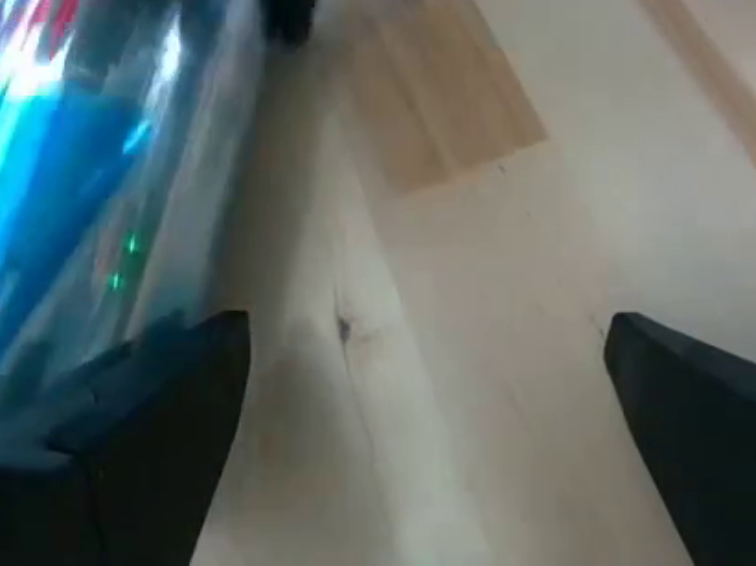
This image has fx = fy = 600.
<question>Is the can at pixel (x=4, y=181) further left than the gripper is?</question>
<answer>yes</answer>
